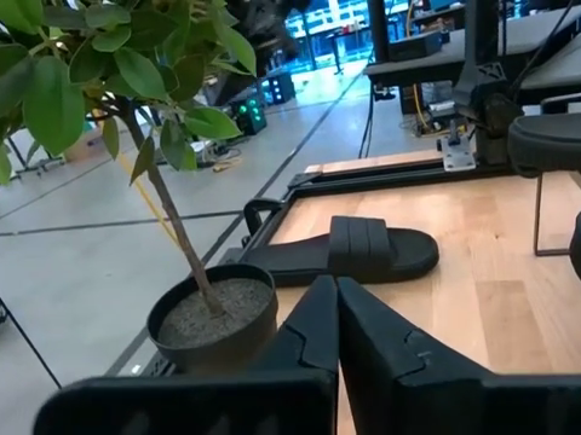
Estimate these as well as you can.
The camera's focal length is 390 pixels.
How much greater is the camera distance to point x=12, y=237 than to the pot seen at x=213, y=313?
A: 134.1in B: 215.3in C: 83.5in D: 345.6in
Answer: A
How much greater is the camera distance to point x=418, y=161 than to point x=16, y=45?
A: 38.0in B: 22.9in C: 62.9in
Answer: B
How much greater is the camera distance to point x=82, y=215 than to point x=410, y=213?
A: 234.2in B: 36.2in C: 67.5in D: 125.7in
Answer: D
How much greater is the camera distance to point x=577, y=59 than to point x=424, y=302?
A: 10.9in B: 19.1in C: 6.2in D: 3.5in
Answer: B
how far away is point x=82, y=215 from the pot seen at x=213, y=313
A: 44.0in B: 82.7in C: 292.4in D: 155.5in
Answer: D
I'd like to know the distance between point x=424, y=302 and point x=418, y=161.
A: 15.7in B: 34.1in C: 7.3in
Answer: A
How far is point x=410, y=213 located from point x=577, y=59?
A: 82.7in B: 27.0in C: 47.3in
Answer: B
